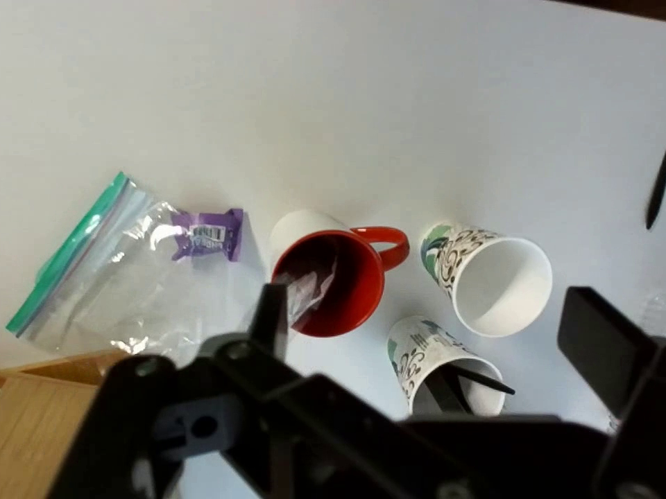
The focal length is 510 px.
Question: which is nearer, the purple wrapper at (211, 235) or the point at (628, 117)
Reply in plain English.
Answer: The purple wrapper at (211, 235) sits closer.

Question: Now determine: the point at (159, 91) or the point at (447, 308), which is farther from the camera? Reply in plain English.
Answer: the point at (447, 308)

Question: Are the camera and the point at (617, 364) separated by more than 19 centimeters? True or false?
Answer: False.

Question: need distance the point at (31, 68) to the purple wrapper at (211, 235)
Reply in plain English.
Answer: Estimated: 19.1 centimeters.

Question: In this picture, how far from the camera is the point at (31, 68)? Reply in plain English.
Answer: It's 39.8 centimeters away.

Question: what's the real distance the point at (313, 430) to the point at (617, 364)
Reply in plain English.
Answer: ~9.0 centimeters

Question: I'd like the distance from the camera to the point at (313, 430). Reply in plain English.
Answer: Somewhere near 8.4 centimeters.

